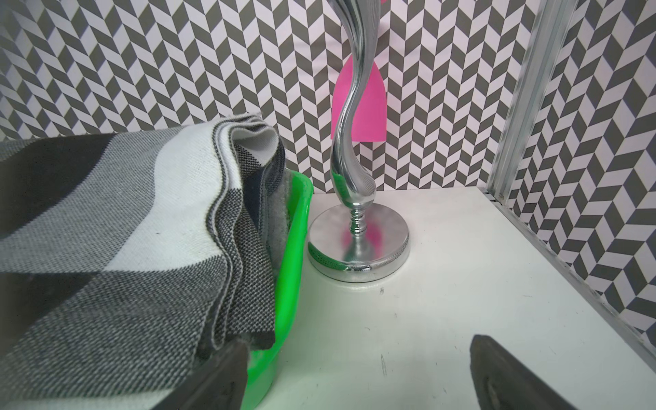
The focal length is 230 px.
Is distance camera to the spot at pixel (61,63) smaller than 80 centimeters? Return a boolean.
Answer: true
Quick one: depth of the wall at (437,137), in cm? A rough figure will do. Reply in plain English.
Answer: The range from the camera to the wall at (437,137) is 44 centimeters.
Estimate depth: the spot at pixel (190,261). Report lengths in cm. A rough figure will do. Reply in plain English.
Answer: The spot at pixel (190,261) appears at a camera distance of 14 centimeters.
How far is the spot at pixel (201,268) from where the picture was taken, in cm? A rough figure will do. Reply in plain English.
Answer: The spot at pixel (201,268) lies at roughly 13 centimeters from the camera.
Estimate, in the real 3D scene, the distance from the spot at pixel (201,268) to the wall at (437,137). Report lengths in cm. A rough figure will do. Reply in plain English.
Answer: The spot at pixel (201,268) and the wall at (437,137) sit about 44 centimeters from each other.
